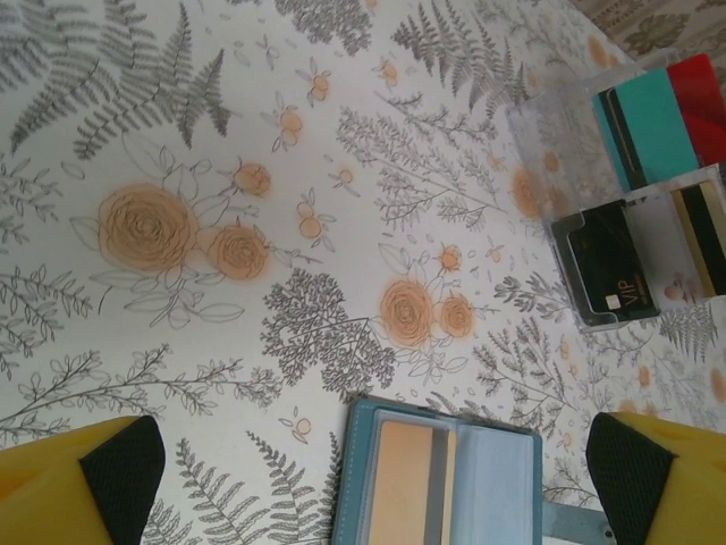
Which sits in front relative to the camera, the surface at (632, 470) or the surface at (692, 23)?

the surface at (632, 470)

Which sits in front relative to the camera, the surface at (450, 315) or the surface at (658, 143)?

the surface at (450, 315)

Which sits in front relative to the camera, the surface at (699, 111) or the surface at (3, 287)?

the surface at (3, 287)

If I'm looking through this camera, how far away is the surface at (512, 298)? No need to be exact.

33 cm

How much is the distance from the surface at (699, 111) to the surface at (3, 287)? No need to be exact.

45 cm

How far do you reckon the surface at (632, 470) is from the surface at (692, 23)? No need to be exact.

68 cm

